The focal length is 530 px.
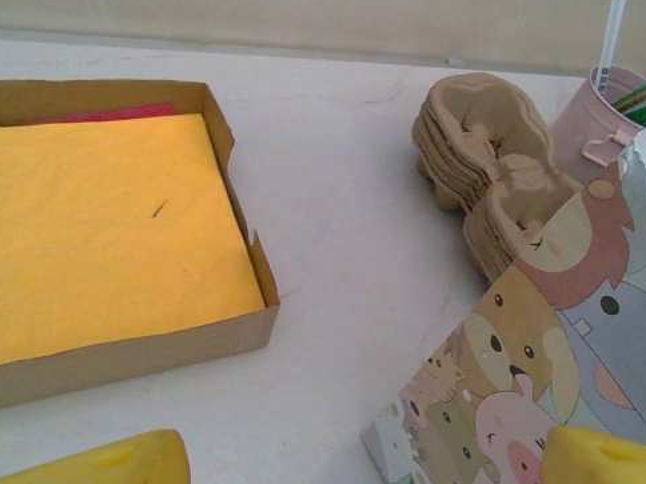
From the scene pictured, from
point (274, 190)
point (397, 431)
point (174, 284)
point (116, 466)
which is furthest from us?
point (274, 190)

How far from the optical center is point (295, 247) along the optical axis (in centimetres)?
41.9

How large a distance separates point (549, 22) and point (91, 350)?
0.657 meters

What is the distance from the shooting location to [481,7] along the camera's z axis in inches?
24.44

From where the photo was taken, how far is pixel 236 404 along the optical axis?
0.336 metres

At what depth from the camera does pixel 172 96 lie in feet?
1.378

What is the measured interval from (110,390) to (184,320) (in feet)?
0.196

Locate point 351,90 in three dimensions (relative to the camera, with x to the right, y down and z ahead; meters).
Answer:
(0.031, -0.159, 0.555)

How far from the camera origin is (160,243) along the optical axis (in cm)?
36.8

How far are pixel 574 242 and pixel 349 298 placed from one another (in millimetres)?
259

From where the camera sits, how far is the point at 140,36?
0.549 meters

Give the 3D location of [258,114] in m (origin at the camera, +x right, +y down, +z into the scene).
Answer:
(-0.060, -0.119, 0.499)

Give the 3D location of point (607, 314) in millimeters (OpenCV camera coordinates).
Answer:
(84, 21, 149)

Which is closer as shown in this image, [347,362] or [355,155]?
[347,362]

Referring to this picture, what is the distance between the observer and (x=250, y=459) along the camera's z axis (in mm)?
318

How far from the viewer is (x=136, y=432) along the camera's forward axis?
12.31 inches

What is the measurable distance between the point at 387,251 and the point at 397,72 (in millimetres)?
256

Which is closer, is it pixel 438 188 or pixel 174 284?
pixel 174 284

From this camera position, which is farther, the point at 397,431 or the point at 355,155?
the point at 355,155

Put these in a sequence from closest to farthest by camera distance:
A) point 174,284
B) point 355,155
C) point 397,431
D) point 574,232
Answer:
1. point 574,232
2. point 397,431
3. point 174,284
4. point 355,155

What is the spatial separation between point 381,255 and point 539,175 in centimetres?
14.4

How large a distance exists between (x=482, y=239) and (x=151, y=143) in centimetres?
26.4

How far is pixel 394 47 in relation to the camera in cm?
63.9
